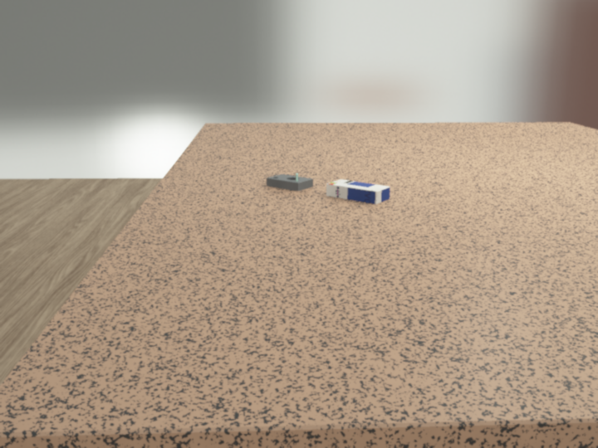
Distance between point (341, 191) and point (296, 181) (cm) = 10
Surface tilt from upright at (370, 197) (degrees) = 0
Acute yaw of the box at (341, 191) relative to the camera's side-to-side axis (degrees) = 37
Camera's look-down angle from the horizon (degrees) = 16
